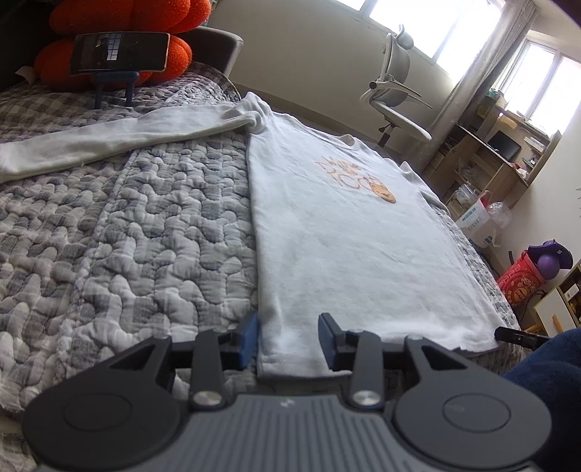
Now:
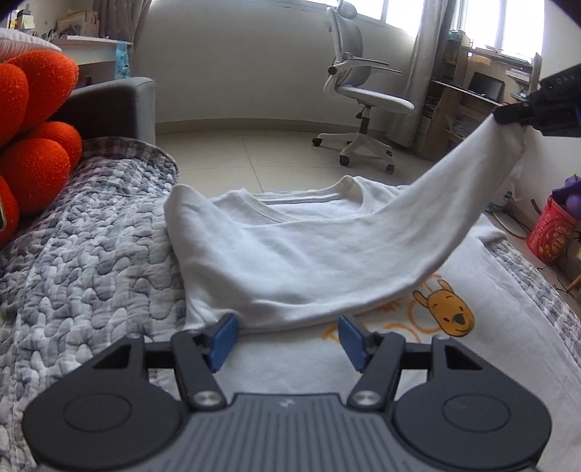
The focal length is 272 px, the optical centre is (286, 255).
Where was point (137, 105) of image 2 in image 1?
[232, 53]
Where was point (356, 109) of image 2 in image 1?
[381, 123]
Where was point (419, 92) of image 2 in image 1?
[443, 130]
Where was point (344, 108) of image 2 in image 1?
[372, 120]
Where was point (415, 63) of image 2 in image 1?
[448, 105]
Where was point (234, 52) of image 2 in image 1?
[297, 42]
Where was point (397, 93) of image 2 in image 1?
[422, 124]
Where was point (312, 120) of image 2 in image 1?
[341, 122]
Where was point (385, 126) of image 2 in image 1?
[403, 149]
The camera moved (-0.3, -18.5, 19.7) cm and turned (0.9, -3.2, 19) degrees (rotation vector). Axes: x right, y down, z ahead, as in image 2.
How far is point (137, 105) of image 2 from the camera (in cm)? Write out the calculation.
In image 1: (232, 53)
Lens distortion: too large to triangulate
Depth ≈ 39.3 cm
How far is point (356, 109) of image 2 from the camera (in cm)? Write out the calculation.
In image 1: (381, 123)
Lens distortion: too large to triangulate
Depth ≈ 196.0 cm
